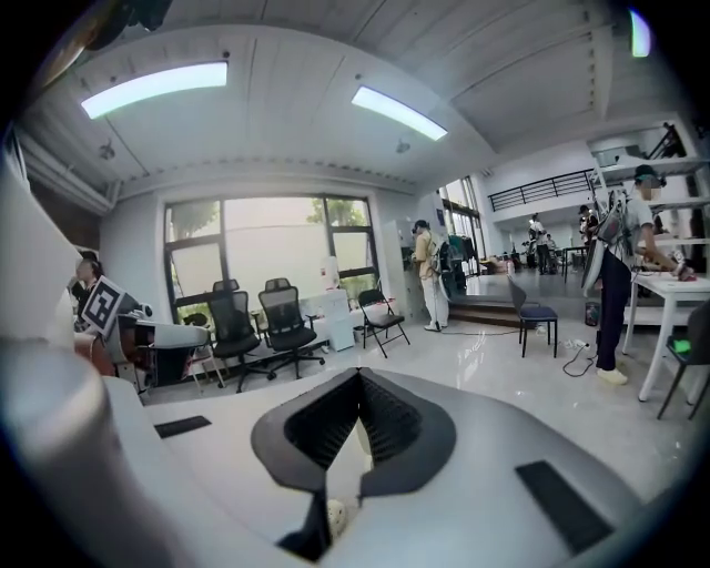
| the spot at x=335, y=188 vs the spot at x=439, y=208 closest | spot at x=335, y=188 |
| the spot at x=403, y=261 z distance from camera (centimeters) | 266 |
| more distant: the spot at x=316, y=208 or the spot at x=398, y=142 | spot at x=316, y=208 |
